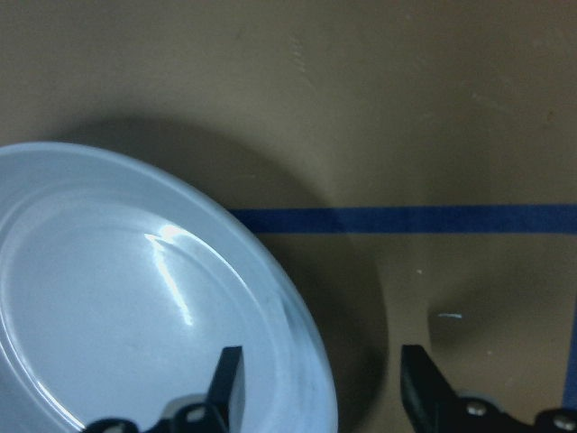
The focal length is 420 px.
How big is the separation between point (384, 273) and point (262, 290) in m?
0.048

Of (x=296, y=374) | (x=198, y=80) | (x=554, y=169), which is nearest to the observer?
(x=554, y=169)

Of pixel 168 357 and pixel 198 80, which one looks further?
pixel 168 357

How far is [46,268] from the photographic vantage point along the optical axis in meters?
0.192

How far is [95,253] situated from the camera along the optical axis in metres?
0.182

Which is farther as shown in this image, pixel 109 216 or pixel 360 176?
pixel 109 216

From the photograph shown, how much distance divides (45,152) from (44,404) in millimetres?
141

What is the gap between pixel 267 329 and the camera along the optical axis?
0.563 feet

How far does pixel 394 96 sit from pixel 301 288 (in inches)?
3.09

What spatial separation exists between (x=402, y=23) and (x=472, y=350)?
0.116 meters

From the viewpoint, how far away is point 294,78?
0.140 meters

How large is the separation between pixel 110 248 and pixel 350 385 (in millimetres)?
116

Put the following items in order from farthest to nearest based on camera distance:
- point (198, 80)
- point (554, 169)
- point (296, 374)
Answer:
point (296, 374) → point (198, 80) → point (554, 169)

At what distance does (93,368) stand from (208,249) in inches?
3.83

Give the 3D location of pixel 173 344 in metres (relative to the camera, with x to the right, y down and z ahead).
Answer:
(-0.052, 0.057, 0.187)

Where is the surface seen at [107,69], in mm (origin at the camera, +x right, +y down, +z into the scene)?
(-68, -55, 157)

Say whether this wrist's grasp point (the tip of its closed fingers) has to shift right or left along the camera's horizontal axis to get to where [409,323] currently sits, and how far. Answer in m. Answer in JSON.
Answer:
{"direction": "right", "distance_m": 0.033}

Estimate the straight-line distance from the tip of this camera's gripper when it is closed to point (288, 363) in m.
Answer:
0.019

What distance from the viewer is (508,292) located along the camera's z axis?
0.144 metres

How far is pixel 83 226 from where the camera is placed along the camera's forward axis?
0.180 meters

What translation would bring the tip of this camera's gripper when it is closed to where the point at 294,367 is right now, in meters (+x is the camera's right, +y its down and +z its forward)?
(-0.010, 0.005, 0.013)

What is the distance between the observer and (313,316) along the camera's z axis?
0.167 meters

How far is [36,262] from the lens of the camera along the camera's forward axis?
193 mm

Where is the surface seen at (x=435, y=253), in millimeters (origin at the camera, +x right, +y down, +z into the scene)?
(51, 13, 147)

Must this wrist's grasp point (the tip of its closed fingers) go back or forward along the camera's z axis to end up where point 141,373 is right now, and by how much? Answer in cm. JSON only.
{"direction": "forward", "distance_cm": 3.8}

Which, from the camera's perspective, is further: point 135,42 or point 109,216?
point 109,216

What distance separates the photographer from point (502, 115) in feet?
0.419
